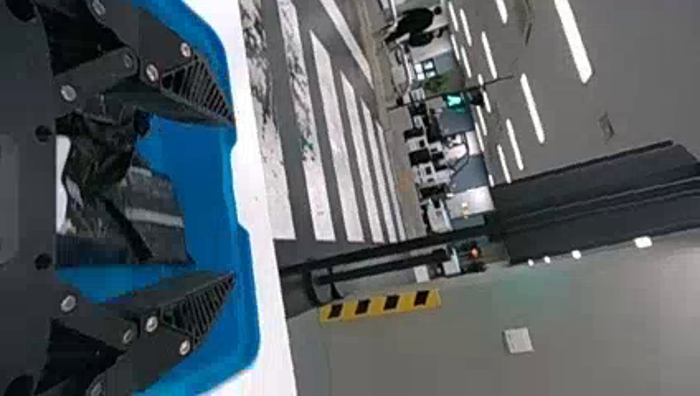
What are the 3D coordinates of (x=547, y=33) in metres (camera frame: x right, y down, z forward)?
(2.536, -2.156, 4.705)

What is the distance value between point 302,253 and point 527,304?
137.3 cm

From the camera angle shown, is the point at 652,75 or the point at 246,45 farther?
the point at 652,75

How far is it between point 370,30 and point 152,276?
7.685 meters

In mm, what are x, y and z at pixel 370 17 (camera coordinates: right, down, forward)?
(305, -3649, 7261)

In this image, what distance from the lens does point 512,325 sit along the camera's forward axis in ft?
6.579

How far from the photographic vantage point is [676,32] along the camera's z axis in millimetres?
2513

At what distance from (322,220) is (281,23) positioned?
1647mm

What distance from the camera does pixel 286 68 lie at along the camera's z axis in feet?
9.192

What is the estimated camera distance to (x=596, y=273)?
75.23 inches

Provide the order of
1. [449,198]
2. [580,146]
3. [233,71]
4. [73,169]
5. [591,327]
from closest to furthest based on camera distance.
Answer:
[73,169] → [233,71] → [591,327] → [580,146] → [449,198]

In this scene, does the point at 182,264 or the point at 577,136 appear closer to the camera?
the point at 182,264

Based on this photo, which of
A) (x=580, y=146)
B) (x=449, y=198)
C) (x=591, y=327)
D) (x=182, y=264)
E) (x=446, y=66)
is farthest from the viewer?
(x=449, y=198)

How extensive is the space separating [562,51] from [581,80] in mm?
698

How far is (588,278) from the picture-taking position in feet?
6.293

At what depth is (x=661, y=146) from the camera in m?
1.388

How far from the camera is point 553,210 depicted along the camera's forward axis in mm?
1361

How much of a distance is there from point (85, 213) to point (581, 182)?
1602 mm

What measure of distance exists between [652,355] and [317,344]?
179.0cm

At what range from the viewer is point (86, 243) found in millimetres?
195

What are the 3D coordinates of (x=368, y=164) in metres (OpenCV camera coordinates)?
(0.180, -0.436, 4.859)

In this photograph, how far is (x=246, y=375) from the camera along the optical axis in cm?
39.2
